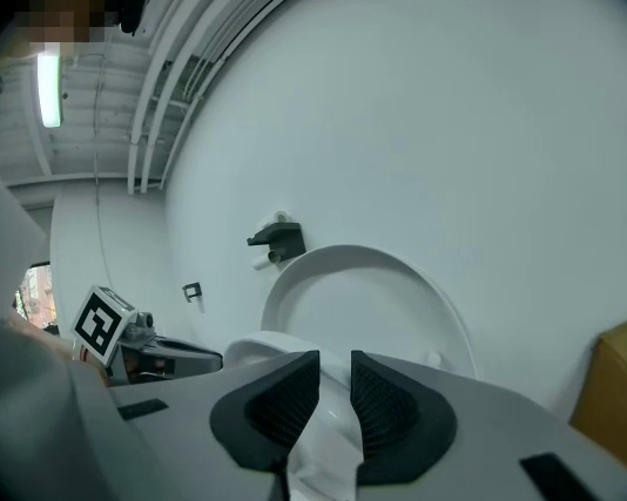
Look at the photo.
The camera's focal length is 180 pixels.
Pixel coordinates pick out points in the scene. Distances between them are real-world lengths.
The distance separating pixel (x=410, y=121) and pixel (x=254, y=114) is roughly 695 mm.
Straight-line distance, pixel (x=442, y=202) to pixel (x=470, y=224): 74 mm.
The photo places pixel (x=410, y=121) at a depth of 330 mm.
